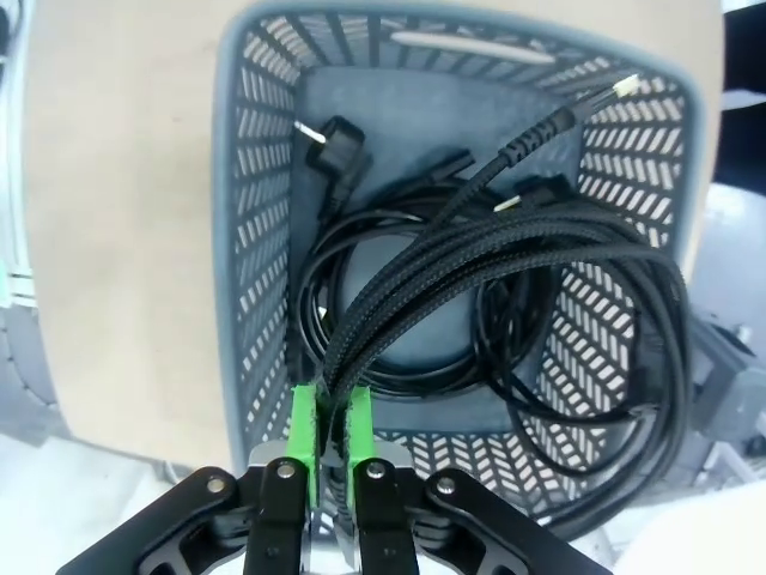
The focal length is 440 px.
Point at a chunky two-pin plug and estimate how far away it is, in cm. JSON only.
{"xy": [336, 155], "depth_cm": 25.3}
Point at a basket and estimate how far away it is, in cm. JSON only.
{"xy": [429, 78], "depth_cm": 26.2}
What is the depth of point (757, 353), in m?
1.350
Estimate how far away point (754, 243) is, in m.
1.181
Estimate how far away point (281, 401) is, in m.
0.311
